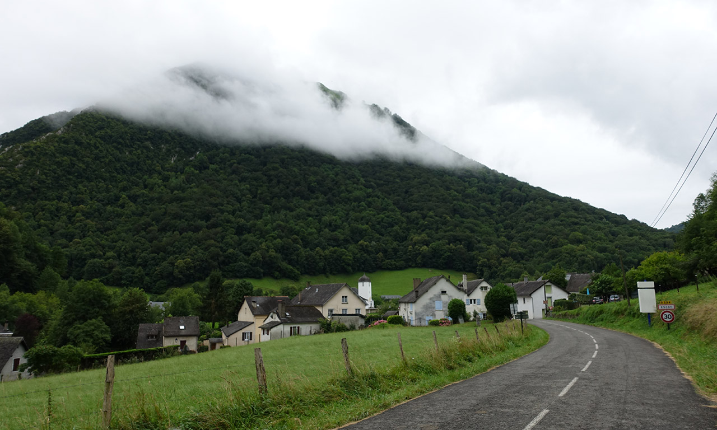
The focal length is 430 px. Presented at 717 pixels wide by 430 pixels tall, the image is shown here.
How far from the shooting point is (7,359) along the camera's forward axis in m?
39.2

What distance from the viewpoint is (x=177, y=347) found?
2083 inches

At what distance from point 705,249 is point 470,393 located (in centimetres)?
3694

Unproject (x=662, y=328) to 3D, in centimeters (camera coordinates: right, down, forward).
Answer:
(1766, 662, 2489)

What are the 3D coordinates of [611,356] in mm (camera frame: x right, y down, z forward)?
(9912, 5531, 16750)

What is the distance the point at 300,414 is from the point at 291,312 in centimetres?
5318

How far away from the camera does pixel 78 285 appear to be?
57.9 m

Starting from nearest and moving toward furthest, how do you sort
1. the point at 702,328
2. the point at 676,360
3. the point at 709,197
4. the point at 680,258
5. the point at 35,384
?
the point at 676,360 < the point at 702,328 < the point at 35,384 < the point at 680,258 < the point at 709,197

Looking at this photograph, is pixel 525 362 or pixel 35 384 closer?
pixel 525 362

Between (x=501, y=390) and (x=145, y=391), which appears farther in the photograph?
(x=145, y=391)

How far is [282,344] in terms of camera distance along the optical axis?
38562 millimetres

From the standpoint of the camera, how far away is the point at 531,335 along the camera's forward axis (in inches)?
1084

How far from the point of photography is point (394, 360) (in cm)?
1641

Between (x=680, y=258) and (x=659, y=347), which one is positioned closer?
(x=659, y=347)

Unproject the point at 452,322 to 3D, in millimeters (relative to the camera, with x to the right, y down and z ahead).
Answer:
(11973, 13760, 54656)

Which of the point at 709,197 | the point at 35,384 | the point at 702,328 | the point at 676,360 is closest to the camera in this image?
the point at 676,360

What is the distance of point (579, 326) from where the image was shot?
39.1m

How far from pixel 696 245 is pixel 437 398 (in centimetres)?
4581

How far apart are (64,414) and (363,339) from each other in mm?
27400

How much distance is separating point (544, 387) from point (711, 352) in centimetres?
920

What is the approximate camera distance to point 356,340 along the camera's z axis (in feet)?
115

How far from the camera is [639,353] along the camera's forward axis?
57.6 feet

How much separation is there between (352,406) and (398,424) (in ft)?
6.10
